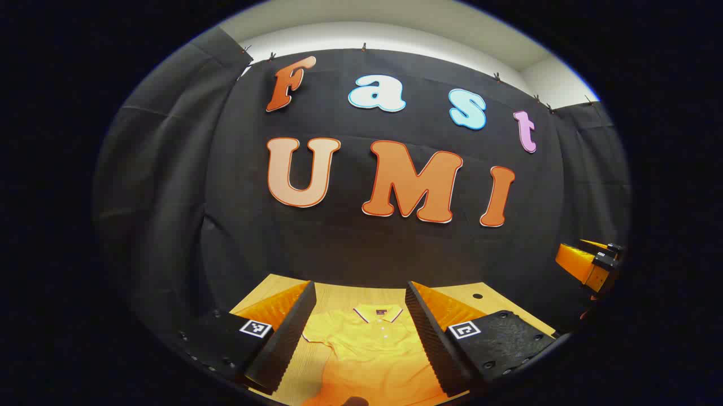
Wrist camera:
distance from camera to the surface at x=488, y=198 in cm?

Around 67.5 cm.

How much distance separates the camera from the surface at x=514, y=201 in cm?

Around 67.6 cm.

Depth order question: does the tabletop at x=339, y=296 come after the surface at x=284, y=308 going away from the camera? Reply YES or NO.

YES.

So how far is the surface at x=514, y=201 from the tabletop at x=339, y=296 in cm?

Around 98.6 cm.

I'd like the distance from the camera to the surface at x=488, y=167. Give it in cm.

Around 65.0 cm.

camera to the surface at x=473, y=312 distance pls
Give it in cm.

Around 8.1 cm.

Looking at this photo, what's the depth of the surface at x=457, y=239 in cm?

Around 71.9 cm.

What depth does the camera see the surface at x=421, y=159 at in cm?

Around 65.7 cm.

